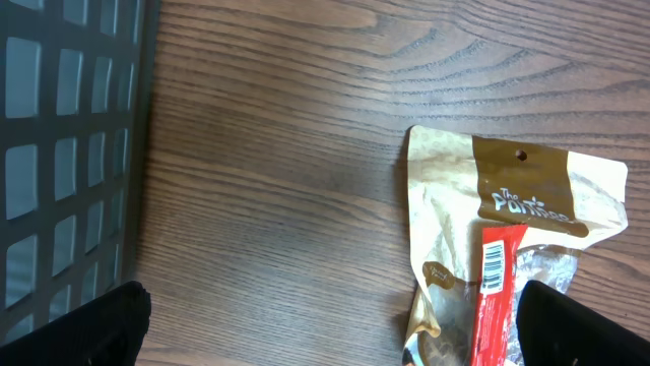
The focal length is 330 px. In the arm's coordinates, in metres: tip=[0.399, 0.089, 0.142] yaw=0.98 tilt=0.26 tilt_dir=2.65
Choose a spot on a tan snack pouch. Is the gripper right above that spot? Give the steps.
Tan snack pouch: pixel (485, 182)
Spot straight below the gripper: (330, 189)
Offset right in the image ≈ 0.102 m
Offset up in the image ≈ 0.012 m
Image right, in the arm's axes = (cos(yaw), sin(yaw)) = (cos(0.98), sin(0.98)) = (0.557, 0.830)
Image up, in the arm's axes = (-sin(yaw), cos(yaw)) = (-0.830, 0.557)
Move = offset right · image right + offset up · image up = 0.102 · (0.557, 0.830) + 0.012 · (-0.830, 0.557) = (0.047, 0.091) m
Target = tip + move = (0.399, 0.089) + (0.047, 0.091) = (0.446, 0.180) m
Length of the move = √(0.047² + 0.091²) = 0.102 m
Lined up (within 0.02 m)? 0.102 ≥ 0.02, so no
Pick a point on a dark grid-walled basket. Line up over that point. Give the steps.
Dark grid-walled basket: pixel (77, 42)
Spot straight below the gripper: (330, 189)
Offset right in the image ≈ -0.105 m
Offset up in the image ≈ 0.083 m
Image right, in the arm's axes = (cos(yaw), sin(yaw)) = (cos(0.98), sin(0.98)) = (0.557, 0.830)
Image up, in the arm's axes = (-sin(yaw), cos(yaw)) = (-0.830, 0.557)
Move = offset right · image right + offset up · image up = -0.105 · (0.557, 0.830) + 0.083 · (-0.830, 0.557) = (-0.127, -0.041) m
Target = tip + move = (0.399, 0.089) + (-0.127, -0.041) = (0.272, 0.048) m
Length of the move = √((-0.127)² + (-0.041)²) = 0.133 m
Lined up to begin with (within 0.02 m)? 0.133 ≥ 0.02, so no
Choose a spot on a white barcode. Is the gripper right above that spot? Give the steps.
White barcode: pixel (493, 249)
Spot straight below the gripper: (330, 189)
Offset right in the image ≈ 0.102 m
Offset up in the image ≈ -0.027 m
Image right, in the arm's axes = (cos(yaw), sin(yaw)) = (cos(0.98), sin(0.98)) = (0.557, 0.830)
Image up, in the arm's axes = (-sin(yaw), cos(yaw)) = (-0.830, 0.557)
Move = offset right · image right + offset up · image up = 0.102 · (0.557, 0.830) + (-0.027) · (-0.830, 0.557) = (0.079, 0.070) m
Target = tip + move = (0.399, 0.089) + (0.079, 0.070) = (0.478, 0.159) m
Length of the move = √(0.079² + 0.070²) = 0.106 m
Lined up (within 0.02 m)? 0.106 ≥ 0.02, so no
